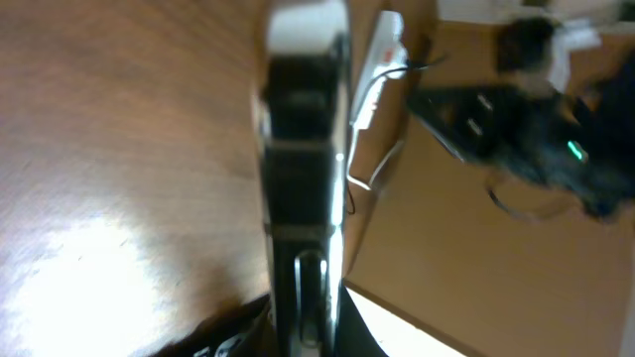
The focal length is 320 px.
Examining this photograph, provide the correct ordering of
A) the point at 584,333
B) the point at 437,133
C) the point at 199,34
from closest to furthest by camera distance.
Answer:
the point at 199,34 → the point at 437,133 → the point at 584,333

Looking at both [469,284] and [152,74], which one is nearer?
[152,74]

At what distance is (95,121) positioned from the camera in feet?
0.701

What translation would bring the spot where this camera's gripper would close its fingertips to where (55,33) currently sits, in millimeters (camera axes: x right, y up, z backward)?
(-148, 116, -85)

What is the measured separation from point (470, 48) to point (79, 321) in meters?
1.026

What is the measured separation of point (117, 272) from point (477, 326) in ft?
2.701

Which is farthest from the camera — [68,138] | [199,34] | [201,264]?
[201,264]

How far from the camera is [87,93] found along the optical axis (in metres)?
0.204

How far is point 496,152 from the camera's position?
269 mm

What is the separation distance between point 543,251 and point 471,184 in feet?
0.722

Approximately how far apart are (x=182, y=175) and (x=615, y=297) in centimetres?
89.1

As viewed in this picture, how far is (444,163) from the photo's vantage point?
883mm

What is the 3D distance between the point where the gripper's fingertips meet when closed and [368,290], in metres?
0.901

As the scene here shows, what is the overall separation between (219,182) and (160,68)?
0.132 metres

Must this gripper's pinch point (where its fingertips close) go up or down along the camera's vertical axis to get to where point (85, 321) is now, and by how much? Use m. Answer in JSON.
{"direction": "down", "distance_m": 0.081}

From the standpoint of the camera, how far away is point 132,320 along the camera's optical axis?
0.297m

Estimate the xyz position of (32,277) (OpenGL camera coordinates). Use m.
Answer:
(-0.189, -0.065, -0.211)

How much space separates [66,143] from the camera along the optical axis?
203mm

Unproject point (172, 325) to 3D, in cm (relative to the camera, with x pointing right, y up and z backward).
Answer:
(-15.8, -15.9, -34.7)

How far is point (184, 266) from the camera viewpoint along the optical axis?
1.089ft

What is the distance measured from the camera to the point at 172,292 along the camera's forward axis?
0.330m

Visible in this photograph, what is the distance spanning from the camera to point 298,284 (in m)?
0.061

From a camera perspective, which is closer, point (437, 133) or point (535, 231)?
point (437, 133)

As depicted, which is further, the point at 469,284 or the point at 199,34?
the point at 469,284

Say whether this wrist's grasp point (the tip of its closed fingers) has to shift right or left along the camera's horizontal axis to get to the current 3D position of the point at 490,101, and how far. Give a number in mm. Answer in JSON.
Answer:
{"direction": "right", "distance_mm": 145}

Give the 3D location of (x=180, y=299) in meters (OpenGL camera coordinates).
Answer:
(-0.148, -0.130, -0.344)

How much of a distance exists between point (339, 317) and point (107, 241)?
24.8 centimetres
